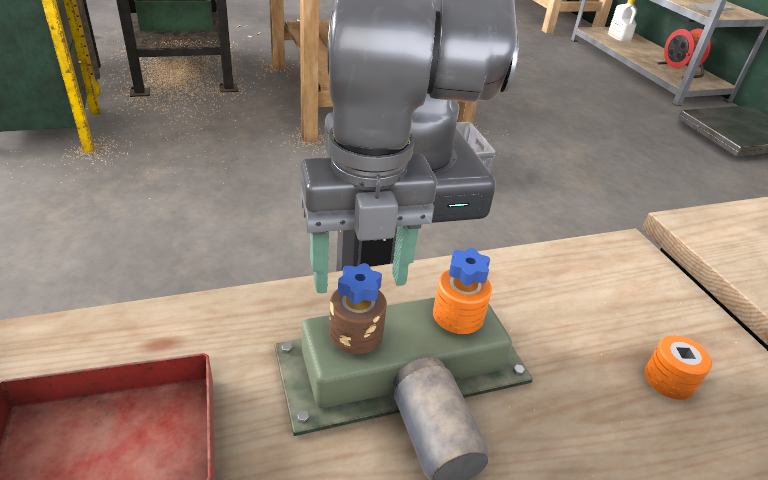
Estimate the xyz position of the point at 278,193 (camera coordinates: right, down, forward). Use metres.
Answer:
(-0.447, -0.197, 2.384)

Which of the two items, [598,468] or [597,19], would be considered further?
[597,19]

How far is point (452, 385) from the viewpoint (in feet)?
1.87

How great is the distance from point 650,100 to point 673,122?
0.31 meters

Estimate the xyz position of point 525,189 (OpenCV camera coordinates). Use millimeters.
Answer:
(647, -231, 2574)

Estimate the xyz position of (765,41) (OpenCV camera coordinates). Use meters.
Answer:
(2.285, -1.189, 3.372)

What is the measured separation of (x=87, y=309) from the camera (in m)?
0.69

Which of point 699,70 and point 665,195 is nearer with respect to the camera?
point 665,195

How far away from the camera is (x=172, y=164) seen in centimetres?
249.5

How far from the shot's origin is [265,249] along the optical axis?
2.09 metres

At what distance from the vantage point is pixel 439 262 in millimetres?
818

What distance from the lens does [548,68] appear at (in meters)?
3.85

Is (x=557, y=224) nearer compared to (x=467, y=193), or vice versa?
(x=467, y=193)

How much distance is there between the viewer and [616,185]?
2670 mm

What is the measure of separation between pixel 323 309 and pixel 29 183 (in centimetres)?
210.4

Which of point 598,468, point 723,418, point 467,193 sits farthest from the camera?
point 467,193

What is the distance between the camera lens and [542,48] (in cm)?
417.3

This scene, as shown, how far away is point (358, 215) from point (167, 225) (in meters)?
1.88

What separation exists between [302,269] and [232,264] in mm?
249

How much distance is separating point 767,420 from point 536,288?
0.990 feet

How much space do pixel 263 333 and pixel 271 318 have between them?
2.6cm

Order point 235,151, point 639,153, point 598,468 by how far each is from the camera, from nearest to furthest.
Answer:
point 598,468, point 235,151, point 639,153

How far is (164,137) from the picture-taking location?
8.784 feet
